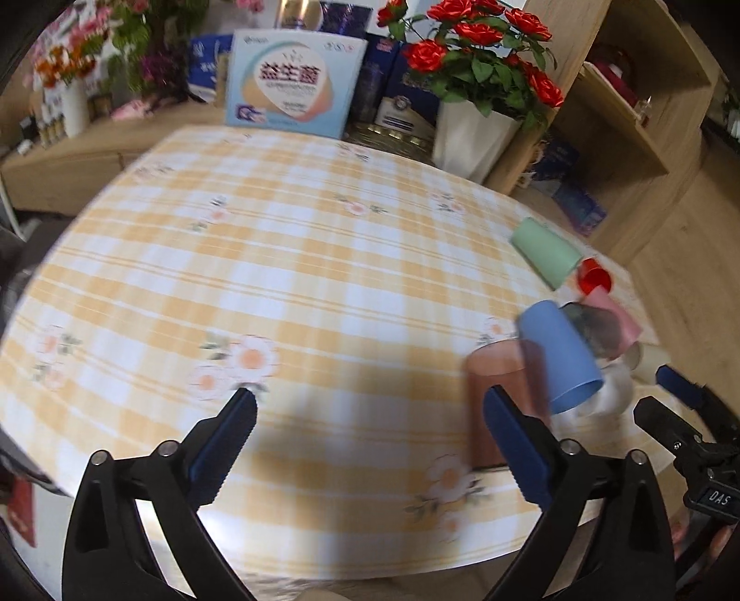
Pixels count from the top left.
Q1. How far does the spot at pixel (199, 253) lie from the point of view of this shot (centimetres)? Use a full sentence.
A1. The depth of the spot at pixel (199, 253) is 23.8 centimetres.

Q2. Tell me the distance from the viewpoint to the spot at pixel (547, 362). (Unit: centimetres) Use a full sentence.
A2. From the viewpoint of this photo, the spot at pixel (547, 362) is 21.9 centimetres away.

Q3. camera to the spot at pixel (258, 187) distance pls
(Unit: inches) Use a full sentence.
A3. Measured from the camera, the spot at pixel (258, 187) is 12.7 inches away.

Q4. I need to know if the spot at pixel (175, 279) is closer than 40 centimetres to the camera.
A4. yes

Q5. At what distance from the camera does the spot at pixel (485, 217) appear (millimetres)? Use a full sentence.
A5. The camera is separated from the spot at pixel (485, 217) by 435 millimetres.

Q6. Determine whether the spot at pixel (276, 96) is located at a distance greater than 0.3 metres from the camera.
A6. yes

